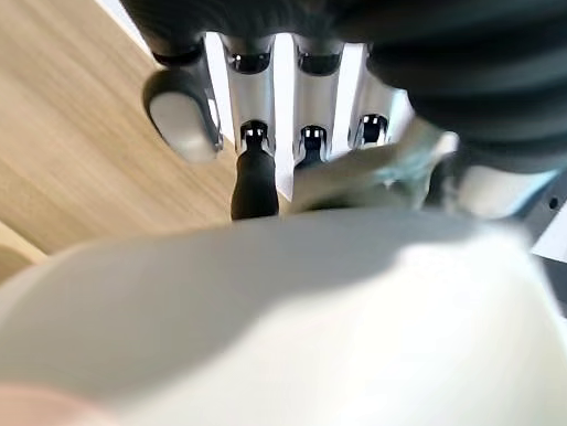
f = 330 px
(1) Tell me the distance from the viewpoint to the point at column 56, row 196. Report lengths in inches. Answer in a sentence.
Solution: The range from the camera to the point at column 56, row 196 is 4.5 inches.
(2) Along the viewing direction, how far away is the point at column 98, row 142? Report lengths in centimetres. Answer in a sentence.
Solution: The camera sees the point at column 98, row 142 at a depth of 11.4 centimetres.
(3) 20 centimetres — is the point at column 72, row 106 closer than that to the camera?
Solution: Yes.
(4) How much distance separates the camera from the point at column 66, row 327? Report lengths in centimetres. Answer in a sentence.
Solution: The point at column 66, row 327 appears at a camera distance of 6.6 centimetres.
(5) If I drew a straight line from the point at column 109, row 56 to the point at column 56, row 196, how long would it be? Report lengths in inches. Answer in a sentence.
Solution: The vector from the point at column 109, row 56 to the point at column 56, row 196 has a length of 2.1 inches.
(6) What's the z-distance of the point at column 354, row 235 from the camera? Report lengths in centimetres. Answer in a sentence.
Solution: The distance from the camera to the point at column 354, row 235 is 6.5 centimetres.
